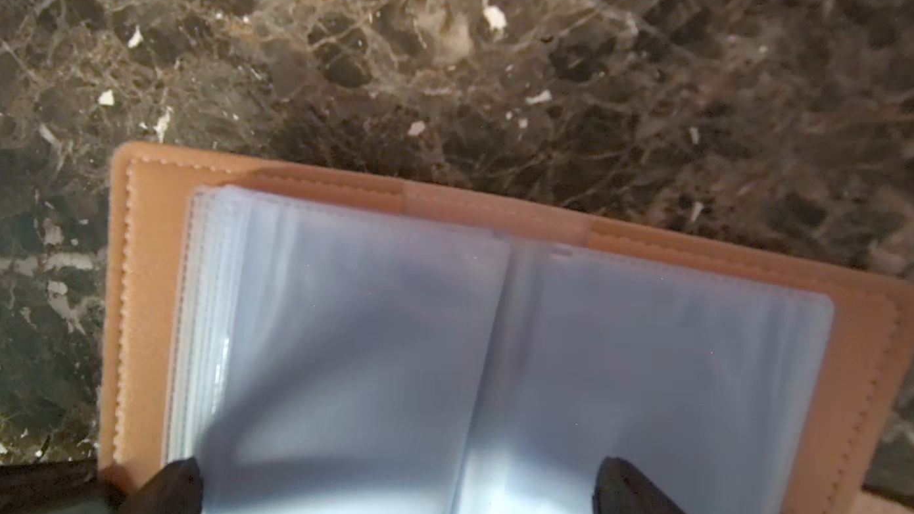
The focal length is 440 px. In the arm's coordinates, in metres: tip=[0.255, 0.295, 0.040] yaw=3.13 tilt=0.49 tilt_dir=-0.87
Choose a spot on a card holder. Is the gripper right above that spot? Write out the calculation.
Card holder: pixel (868, 369)
Where the gripper would land: (394, 473)
Error right in the image ≈ 0.093 m
Error up in the image ≈ 0.025 m
Image right, in the arm's axes = (cos(yaw), sin(yaw)) = (cos(3.13), sin(3.13)) = (-1.000, 0.012)
Image up, in the arm's axes = (-sin(yaw), cos(yaw)) = (-0.012, -1.000)
Move = error right × image right + error up × image up = 0.093 × (-1.000, 0.012) + 0.025 × (-0.012, -1.000) = (-0.093, -0.024) m
Goal = tip + move = (0.255, 0.295) + (-0.093, -0.024) = (0.162, 0.271) m
Length of the move = √((-0.093)² + (-0.024)²) = 0.096 m
Lined up (within 0.02 m)? 0.096 ≥ 0.02, so no
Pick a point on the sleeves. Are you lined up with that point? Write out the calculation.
Sleeves: pixel (348, 334)
Where the gripper would land: (394, 473)
Error right in the image ≈ -0.008 m
Error up in the image ≈ 0.030 m
Image right, in the arm's axes = (cos(yaw), sin(yaw)) = (cos(3.13), sin(3.13)) = (-1.000, 0.012)
Image up, in the arm's axes = (-sin(yaw), cos(yaw)) = (-0.012, -1.000)
Move = error right × image right + error up × image up = -0.008 × (-1.000, 0.012) + 0.030 × (-0.012, -1.000) = (0.008, -0.030) m
Goal = tip + move = (0.255, 0.295) + (0.008, -0.030) = (0.263, 0.265) m
Length of the move = √(0.008² + (-0.030)²) = 0.031 m
Lined up (within 0.02 m)? 0.031 ≥ 0.02, so no
